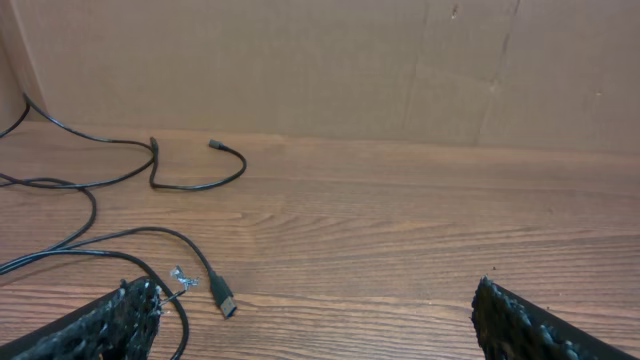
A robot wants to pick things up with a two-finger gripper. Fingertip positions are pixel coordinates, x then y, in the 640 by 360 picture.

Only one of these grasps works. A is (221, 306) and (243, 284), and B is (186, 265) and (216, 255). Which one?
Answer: B

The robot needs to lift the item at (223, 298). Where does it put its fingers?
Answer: [[192, 269], [217, 258]]

